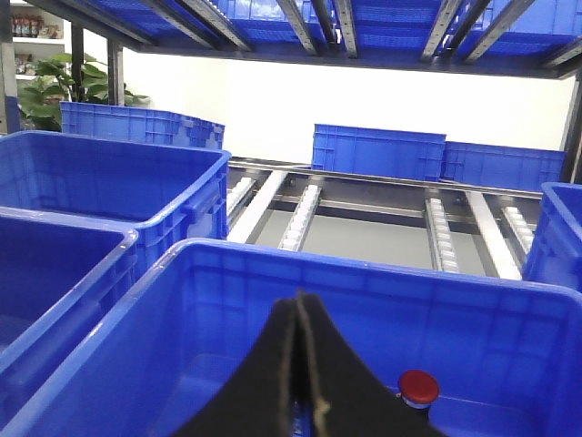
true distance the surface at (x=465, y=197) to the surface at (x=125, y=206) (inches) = 30.7
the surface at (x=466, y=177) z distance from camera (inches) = 69.6
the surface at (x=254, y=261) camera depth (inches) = 19.6
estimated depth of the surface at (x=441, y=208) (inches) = 42.2
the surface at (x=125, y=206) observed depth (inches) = 35.2
